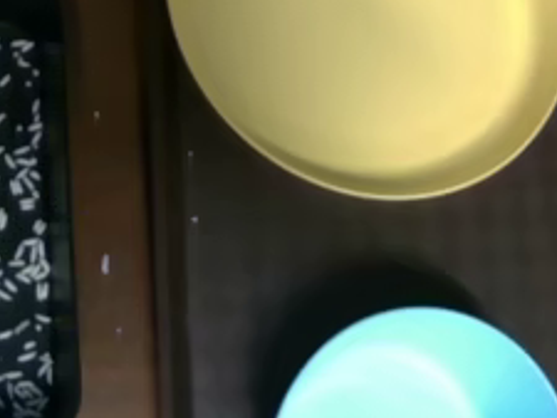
The spot at pixel (x=526, y=53) has a depth from the camera of 38.0 cm.
The depth of the spot at pixel (x=120, y=1) is 34.2 cm.
Looking through the camera, the spot at pixel (x=110, y=248) is about 32.0 cm away.
